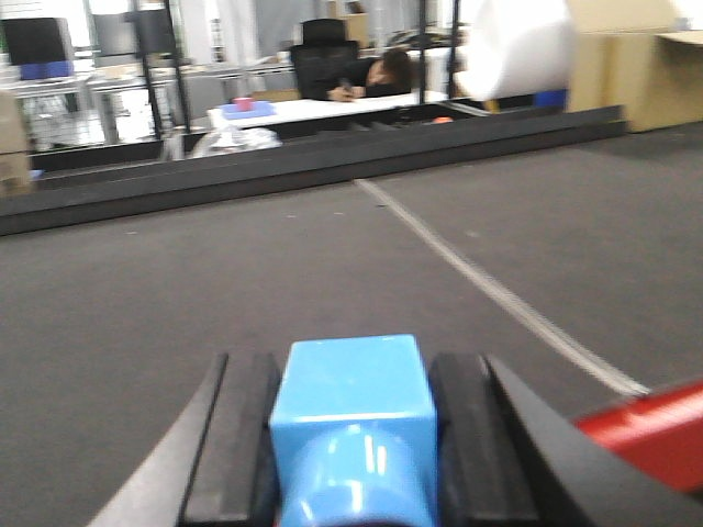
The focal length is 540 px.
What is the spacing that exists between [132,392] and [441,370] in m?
0.562

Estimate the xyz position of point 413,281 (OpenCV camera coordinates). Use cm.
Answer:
(8.8, 5.1, 76.4)

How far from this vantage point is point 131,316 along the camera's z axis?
2.422ft

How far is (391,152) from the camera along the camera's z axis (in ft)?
4.159

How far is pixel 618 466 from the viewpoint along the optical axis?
7.5 centimetres

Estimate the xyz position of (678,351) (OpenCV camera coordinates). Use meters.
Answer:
(0.348, 0.113, 0.583)

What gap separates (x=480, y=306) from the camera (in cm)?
69.1

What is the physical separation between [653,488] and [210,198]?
113.0 centimetres

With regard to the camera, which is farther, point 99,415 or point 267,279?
point 267,279

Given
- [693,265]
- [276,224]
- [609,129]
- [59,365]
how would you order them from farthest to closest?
[609,129] > [276,224] > [693,265] > [59,365]

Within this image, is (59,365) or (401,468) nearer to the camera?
(401,468)

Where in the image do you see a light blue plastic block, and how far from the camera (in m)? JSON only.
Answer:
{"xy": [348, 401], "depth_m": 0.095}

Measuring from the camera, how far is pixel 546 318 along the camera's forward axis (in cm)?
65.6

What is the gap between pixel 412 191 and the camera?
1133mm

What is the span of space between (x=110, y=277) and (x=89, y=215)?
26.2 centimetres

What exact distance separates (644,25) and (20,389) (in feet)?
5.479

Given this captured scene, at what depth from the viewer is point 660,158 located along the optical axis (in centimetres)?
119.6

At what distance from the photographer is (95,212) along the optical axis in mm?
1063
